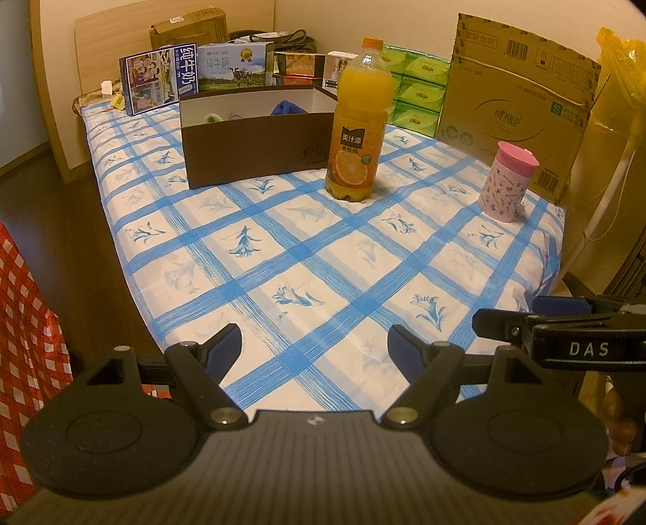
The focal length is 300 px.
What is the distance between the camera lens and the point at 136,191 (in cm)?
48.7

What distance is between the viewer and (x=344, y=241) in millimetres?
430

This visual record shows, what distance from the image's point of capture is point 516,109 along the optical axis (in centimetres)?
56.1

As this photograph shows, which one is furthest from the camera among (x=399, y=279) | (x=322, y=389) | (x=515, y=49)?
(x=515, y=49)

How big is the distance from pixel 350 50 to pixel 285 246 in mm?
1516

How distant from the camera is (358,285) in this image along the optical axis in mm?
370

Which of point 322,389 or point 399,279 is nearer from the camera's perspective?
point 322,389

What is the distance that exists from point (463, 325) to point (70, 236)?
163.6cm

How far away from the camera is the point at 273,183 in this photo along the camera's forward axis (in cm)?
53.1

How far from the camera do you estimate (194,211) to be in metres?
0.452

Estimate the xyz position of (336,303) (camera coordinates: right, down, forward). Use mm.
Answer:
(25, 55, 348)

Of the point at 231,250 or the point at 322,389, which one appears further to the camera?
the point at 231,250

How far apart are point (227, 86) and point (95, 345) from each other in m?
1.055

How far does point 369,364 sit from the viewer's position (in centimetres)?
29.2

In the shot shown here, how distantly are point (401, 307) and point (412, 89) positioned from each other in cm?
70.2

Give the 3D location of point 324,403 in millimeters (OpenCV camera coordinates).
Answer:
(8, 138, 259)

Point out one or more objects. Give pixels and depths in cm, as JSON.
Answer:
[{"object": "pink lidded cup", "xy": [508, 181], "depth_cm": 46.4}, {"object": "big cardboard box", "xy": [521, 101], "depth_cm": 53.8}, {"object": "blue-checked cloth", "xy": [307, 258], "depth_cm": 39.7}, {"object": "brown open box", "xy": [257, 149], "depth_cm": 49.7}, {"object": "orange juice bottle", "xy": [357, 121], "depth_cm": 41.9}]

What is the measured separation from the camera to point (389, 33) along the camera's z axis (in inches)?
46.00
